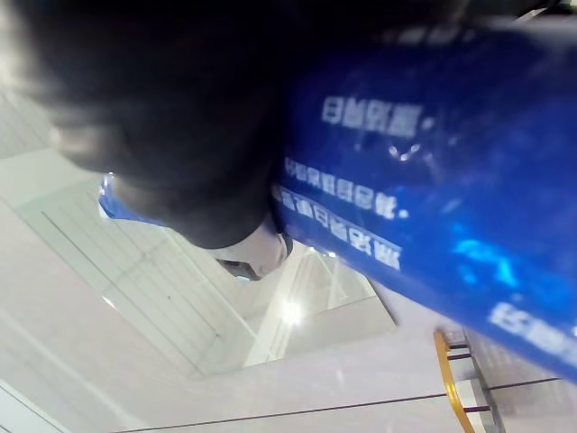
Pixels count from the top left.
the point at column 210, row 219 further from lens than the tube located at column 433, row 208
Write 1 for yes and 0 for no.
1

